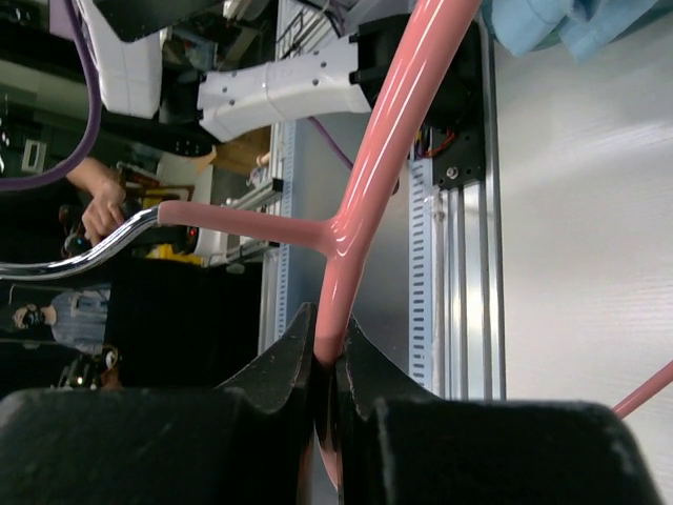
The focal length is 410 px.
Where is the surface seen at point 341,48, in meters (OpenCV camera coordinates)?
(0.005, -0.208, 0.412)

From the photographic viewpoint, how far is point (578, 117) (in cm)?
37.3

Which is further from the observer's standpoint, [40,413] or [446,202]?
[446,202]

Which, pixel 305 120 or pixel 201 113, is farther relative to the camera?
pixel 305 120

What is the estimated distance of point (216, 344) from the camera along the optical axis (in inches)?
41.94

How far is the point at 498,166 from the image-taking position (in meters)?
0.443

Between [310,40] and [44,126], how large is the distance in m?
4.918

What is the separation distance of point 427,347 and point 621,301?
0.719ft

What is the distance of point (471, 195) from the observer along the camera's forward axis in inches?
18.32

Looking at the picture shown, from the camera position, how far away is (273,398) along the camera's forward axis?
69mm

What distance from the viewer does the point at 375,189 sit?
6.8cm

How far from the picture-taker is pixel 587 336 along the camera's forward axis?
346 millimetres

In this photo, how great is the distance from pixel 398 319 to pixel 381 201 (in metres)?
0.490

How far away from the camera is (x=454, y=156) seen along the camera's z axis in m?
0.480

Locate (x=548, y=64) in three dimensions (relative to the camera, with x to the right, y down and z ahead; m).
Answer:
(0.210, -0.189, 0.404)

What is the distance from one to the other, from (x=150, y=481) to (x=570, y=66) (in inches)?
18.43

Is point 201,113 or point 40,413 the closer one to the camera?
point 40,413

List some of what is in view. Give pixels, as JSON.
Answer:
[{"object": "hanger", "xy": [367, 189]}]
